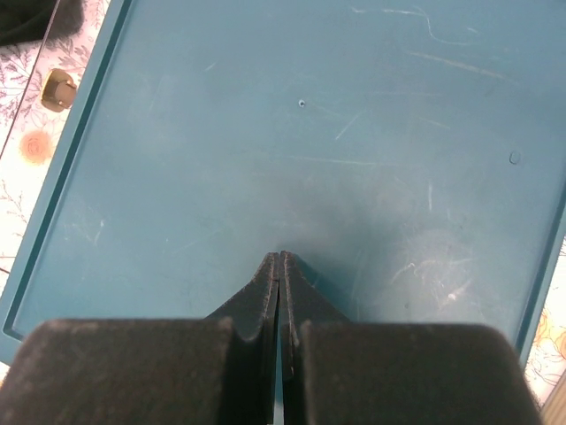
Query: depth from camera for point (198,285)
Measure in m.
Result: 0.160 metres
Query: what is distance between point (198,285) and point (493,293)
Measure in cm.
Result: 12.5 centimetres
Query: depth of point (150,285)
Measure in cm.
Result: 16.4 centimetres
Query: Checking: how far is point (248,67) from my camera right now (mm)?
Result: 164 millimetres
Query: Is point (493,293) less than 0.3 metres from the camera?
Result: yes
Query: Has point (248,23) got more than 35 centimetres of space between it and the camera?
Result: no
